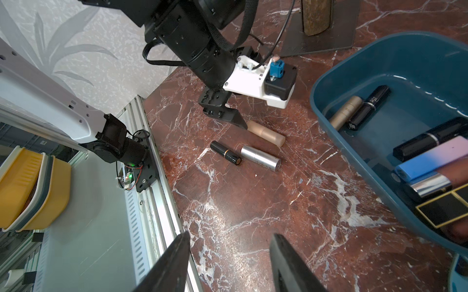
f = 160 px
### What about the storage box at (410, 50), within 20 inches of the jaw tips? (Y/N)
Y

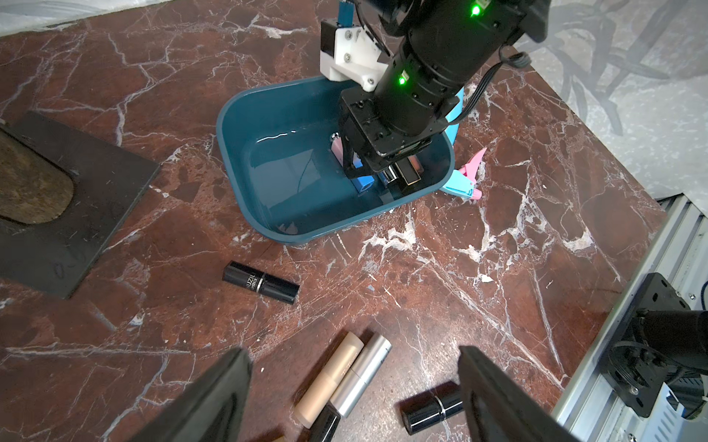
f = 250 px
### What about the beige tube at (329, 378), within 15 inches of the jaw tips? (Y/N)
Y

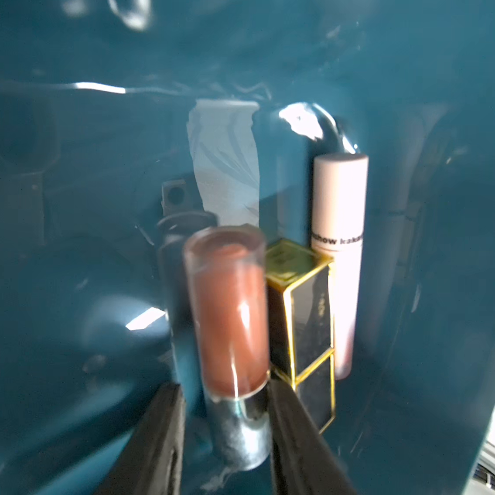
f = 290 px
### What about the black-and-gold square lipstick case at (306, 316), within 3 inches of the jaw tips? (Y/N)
Y

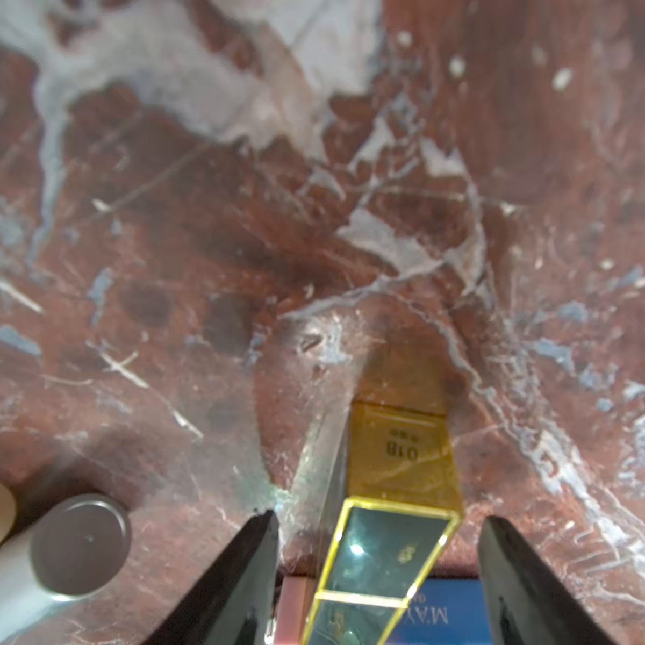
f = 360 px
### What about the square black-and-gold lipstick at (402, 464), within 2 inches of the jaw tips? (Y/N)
Y

